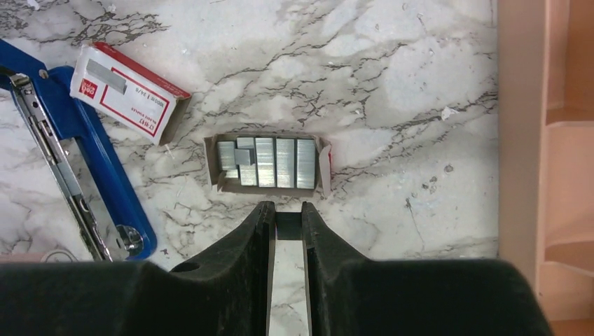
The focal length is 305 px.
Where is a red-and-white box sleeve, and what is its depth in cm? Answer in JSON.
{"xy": [129, 91], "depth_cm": 19.3}
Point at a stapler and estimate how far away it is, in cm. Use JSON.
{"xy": [105, 175], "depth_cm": 21.8}
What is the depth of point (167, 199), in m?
0.232
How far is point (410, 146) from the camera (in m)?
0.201
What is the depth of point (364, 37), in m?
0.184
